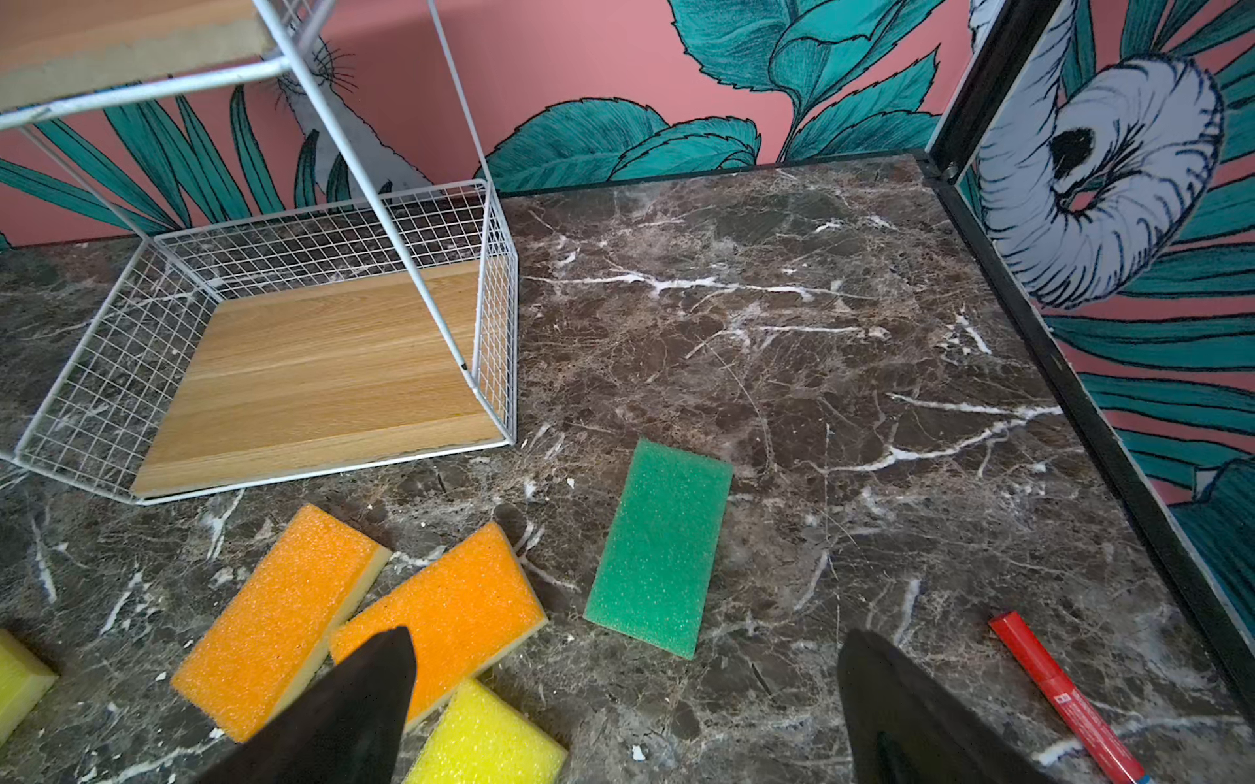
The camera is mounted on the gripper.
the green rectangular sponge @ [647, 600] grasp width: 6.7 centimetres
est. distance the green rectangular sponge @ [647, 600] to the red marker @ [1104, 747]: 23.7 centimetres
the orange sponge @ [259, 654] width: 7.2 centimetres
